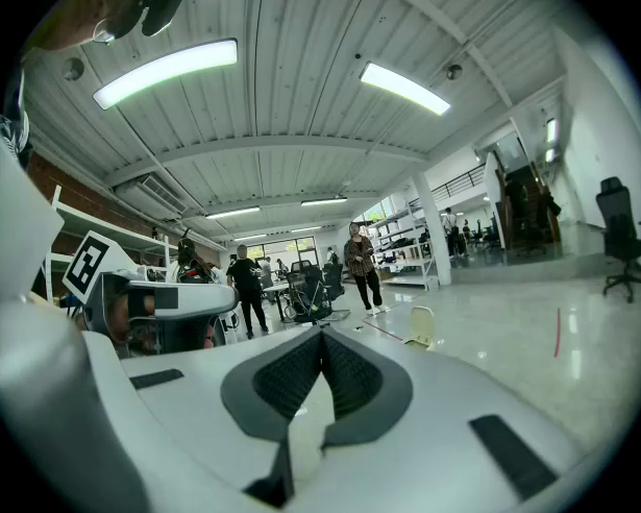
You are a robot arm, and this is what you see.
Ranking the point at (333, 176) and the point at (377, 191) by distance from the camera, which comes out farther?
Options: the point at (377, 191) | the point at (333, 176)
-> the point at (377, 191)
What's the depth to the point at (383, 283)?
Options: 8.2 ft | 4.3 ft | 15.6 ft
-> 15.6 ft
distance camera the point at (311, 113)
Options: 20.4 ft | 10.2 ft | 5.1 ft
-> 5.1 ft
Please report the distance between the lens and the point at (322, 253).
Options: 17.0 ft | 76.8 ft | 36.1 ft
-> 17.0 ft
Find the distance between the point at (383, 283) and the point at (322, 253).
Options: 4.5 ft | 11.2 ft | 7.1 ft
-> 7.1 ft
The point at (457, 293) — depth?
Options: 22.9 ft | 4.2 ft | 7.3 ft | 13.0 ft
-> 7.3 ft
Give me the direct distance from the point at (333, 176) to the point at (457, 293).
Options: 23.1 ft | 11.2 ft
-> 11.2 ft
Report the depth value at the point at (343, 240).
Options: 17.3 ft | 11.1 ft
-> 17.3 ft
